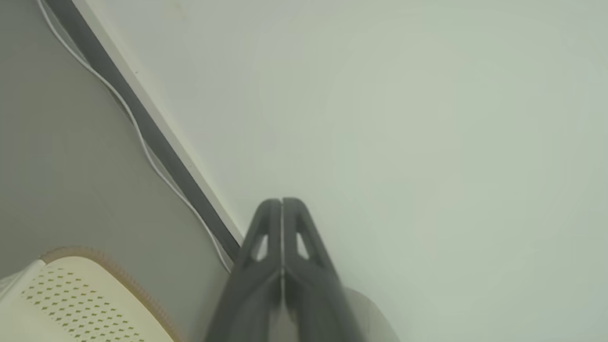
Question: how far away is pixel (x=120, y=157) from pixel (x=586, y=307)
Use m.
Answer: 1.069 m

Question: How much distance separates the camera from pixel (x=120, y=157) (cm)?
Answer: 70.9 cm

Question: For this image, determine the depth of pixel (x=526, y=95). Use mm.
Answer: 643 mm

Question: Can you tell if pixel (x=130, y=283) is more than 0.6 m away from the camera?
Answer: nope

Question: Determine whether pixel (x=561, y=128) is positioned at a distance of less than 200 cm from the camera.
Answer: yep

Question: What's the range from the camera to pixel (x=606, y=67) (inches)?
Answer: 23.7 in

